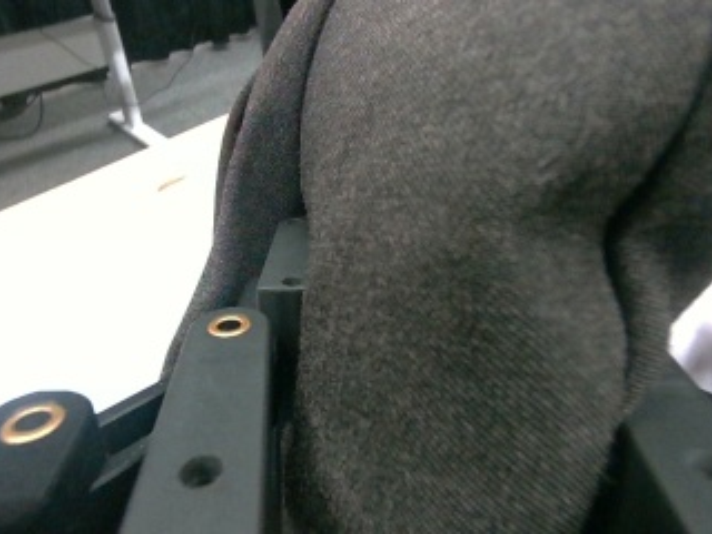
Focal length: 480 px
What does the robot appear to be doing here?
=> It seems to be gripping or handling a piece of fabric above a table.
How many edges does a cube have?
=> A cube has 12 edges.
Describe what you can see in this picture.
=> A close-up shows a dark woven fabric at a black gripper with brass-coloured rings, with a white table to the left and a carpeted floor behind it.
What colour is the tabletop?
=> The tabletop is white.
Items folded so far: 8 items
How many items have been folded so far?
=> 8 items have been folded so far.
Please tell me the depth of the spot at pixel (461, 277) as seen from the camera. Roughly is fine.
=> 6 cm
